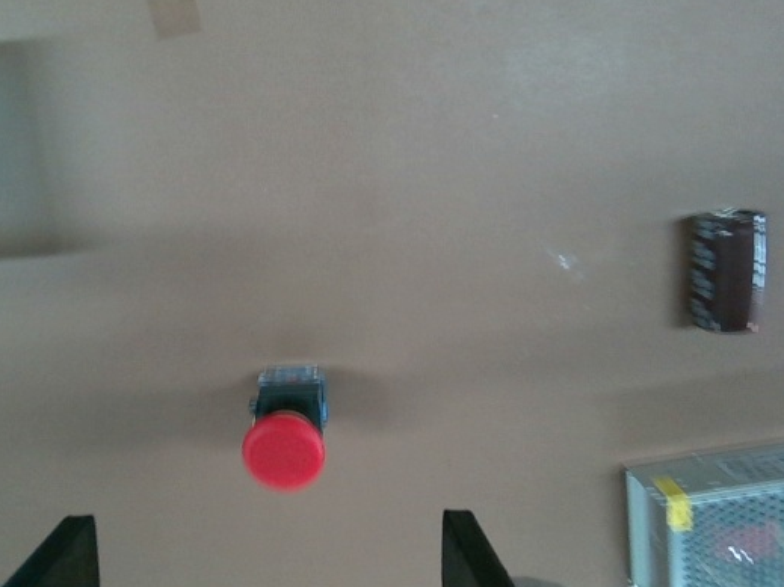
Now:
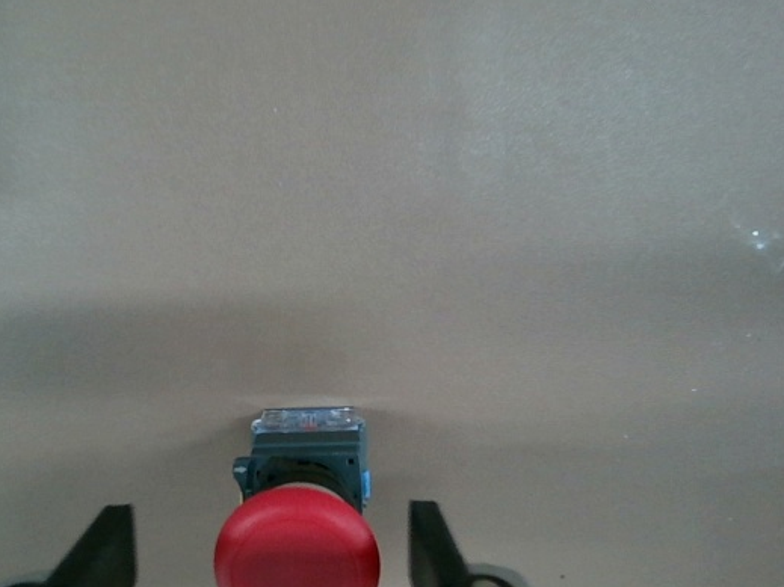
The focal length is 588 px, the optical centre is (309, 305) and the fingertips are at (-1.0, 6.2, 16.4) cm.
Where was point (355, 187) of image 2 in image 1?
[316, 231]
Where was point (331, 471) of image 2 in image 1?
[303, 408]
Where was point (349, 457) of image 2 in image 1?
[313, 400]
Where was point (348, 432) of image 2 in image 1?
[314, 384]
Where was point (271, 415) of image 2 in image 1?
[269, 374]
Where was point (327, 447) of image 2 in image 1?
[301, 394]
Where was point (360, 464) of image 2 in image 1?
[320, 403]
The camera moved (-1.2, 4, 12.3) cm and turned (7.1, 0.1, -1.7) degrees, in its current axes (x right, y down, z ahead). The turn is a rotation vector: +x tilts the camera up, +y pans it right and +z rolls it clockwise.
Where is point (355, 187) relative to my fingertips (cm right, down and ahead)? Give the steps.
Same point in image 1: (316, 231)
Lens distortion: small
With the camera's turn undone = (316, 231) rotated by (-7.1, -0.1, 1.7) degrees = (316, 304)
Parallax in y = 304 − 187 = 117 px
Pixels from centre = 304 − 305 = -1 px
Depth = (focal length × move down − pixels from centre × move ahead) ÷ parallax = (588 × 4 − (-1) × 12.3) ÷ 117 = (2352 − (-12.3)) ÷ 117 = 2364.3 ÷ 117 = 20.2 cm
Right of the camera = (x − centre x) × depth ÷ focal length = (355 − 309) × 20.2 ÷ 588 = 1.6 cm
Down from the camera = (y − centre y) × depth ÷ focal length = (187 − 305) × 20.2 ÷ 588 = -4.1 cm
From the fingertips = (right, down, depth) − fingertips = (1.6, -4.1, 20.2) − (-1.0, 6.2, 16.4) = (2.6, -10.3, 3.8) cm
Between the fingers? no
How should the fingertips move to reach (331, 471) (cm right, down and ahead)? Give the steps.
Same point in image 1: (303, 408)
Lens distortion: small
With the camera's turn undone = (303, 408) rotated by (-7.1, -0.1, 1.7) degrees = (298, 485)
Parallax in x = 298 − 331 = -33 px
Pixels from centre = 298 − 309 = -11 px
Depth = (focal length × move right − pixels from centre × move ahead) ÷ parallax = (588 × (-1.2) − (-11) × 12.3) ÷ (-33) = (-705.6 − (-135.3)) ÷ (-33) = -570.3 ÷ (-33) = 17.3 cm
Right of the camera = (x − centre x) × depth ÷ focal length = (331 − 309) × 17.3 ÷ 588 = 0.6 cm
Down from the camera = (y − centre y) × depth ÷ focal length = (471 − 305) × 17.3 ÷ 588 = 4.9 cm
From the fingertips = (right, down, depth) − fingertips = (0.6, 4.9, 17.3) − (-1.0, 6.2, 16.4) = (1.6, -1.3, 0.9) cm
Between the fingers? maybe
